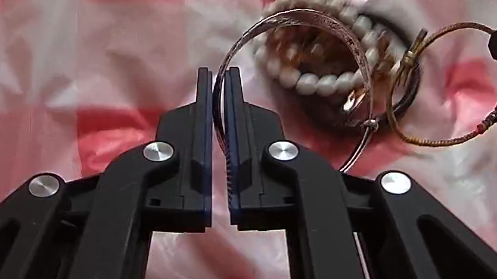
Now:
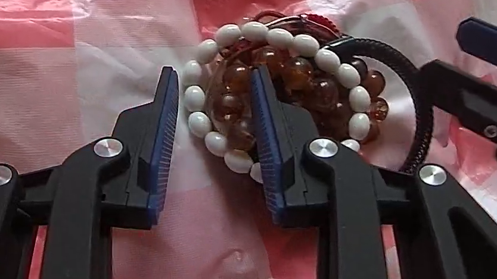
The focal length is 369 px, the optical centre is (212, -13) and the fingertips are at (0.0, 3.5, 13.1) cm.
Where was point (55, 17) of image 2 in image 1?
out of view
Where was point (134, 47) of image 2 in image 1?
[223, 9]
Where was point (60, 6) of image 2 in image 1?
out of view
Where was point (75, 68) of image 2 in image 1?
[185, 17]
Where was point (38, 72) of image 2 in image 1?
[160, 17]
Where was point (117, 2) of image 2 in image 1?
out of view
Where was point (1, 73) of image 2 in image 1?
[133, 16]
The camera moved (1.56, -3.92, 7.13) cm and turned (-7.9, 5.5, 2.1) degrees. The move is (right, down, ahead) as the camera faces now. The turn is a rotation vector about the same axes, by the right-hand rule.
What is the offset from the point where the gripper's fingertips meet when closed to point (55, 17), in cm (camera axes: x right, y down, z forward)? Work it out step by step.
Match in image 1: out of view, so can't triangulate
Estimated depth ≈ 13.0 cm
Right of the camera ≈ -5.9 cm
Down from the camera ≈ 1.1 cm
Offset = (right, down, depth) - fingertips = (-5.9, 1.1, 13.0) - (0.0, 3.5, 13.1) = (-5.9, -2.4, -0.1) cm
Would the fingertips close on that exact spot? no
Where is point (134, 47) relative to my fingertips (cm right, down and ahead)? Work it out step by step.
Match in image 1: (223, 9)
Lens distortion: small
Corrected for the turn = (223, 9) rotated by (7.9, -5.5, -2.1) degrees = (187, -42)
Parallax in y = -42 - 47 = -89 px
Pixels from centre = -42 - (-13) = -29 px
Depth = (focal length · move down - pixels from centre · move ahead) / parallax = (369 · (-3.92) - (-29) · 7.13) / (-89) = (-1446.48 - (-206.77)) / (-89) = -1239.71 / (-89) = 13.9 cm
Right of the camera = (x - centre x) · depth / focal length = (134 - 212) · 13.9 / 369 = -2.9 cm
Down from the camera = (y - centre y) · depth / focal length = (47 - (-13)) · 13.9 / 369 = 2.3 cm
Offset = (right, down, depth) - fingertips = (-2.9, 2.3, 13.9) - (0.0, 3.5, 13.1) = (-2.9, -1.2, 0.8) cm
Would the fingertips close on that exact spot? maybe
